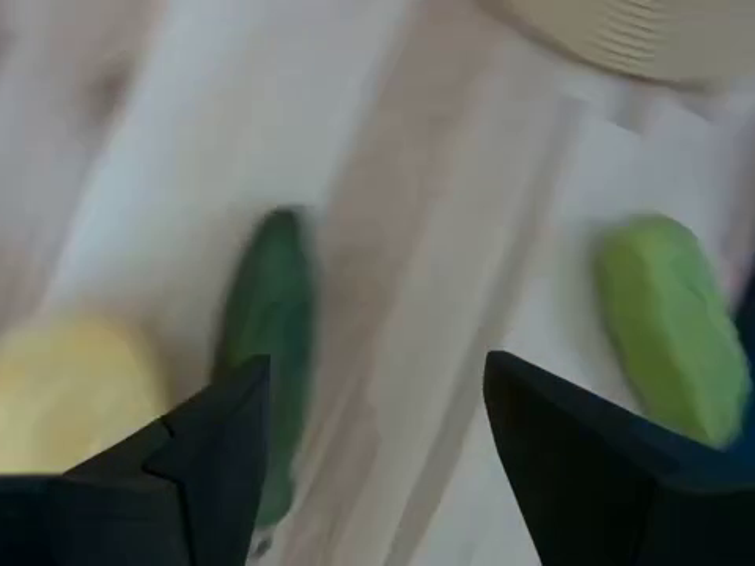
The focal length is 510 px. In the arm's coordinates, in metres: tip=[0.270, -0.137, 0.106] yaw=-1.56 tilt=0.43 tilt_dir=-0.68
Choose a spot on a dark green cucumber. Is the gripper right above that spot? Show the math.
Dark green cucumber: at (269, 313)
Going straight down, the gripper lands at: (295, 334)
Gap right in the picture ≈ -0.010 m
Gap up in the picture ≈ 0.008 m
Picture right, in the arm's axes = (cos(yaw), sin(yaw)) = (cos(-1.56), sin(-1.56)) = (0.011, -1.000)
Picture up, in the arm's axes = (-sin(yaw), cos(yaw)) = (1.000, 0.011)
Move = gap right × picture right + gap up × picture up = -0.010 × (0.011, -1.000) + 0.008 × (1.000, 0.011) = (0.008, 0.010) m
Goal = tip + move = (0.270, -0.137) + (0.008, 0.010) = (0.278, -0.127) m
Distance to move = √(0.008² + 0.010²) = 0.013 m
Lined up (within 0.02 m)? 0.013 < 0.02, so yes
